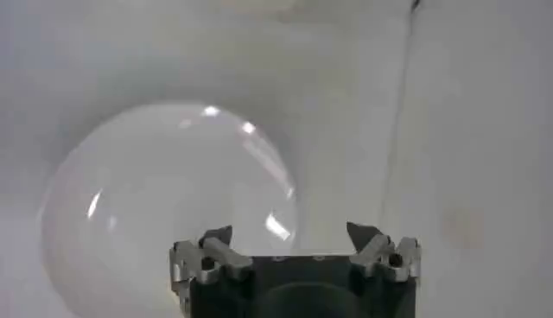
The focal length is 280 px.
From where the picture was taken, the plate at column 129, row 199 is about 35.2 centimeters away.
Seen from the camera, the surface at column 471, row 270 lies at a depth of 34.9 centimeters.
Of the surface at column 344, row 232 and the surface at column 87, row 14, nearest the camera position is the surface at column 87, row 14.
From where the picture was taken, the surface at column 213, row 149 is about 38.3 centimeters away.
